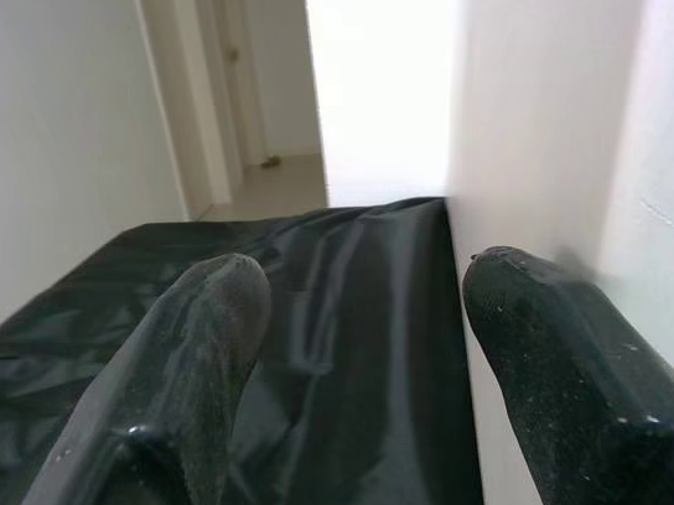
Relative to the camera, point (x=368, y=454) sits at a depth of 26 cm.
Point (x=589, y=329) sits 7 cm from the camera.
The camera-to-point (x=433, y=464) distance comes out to 25 cm.
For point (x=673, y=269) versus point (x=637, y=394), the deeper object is point (x=673, y=269).
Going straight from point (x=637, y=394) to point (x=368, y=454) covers 22 cm.
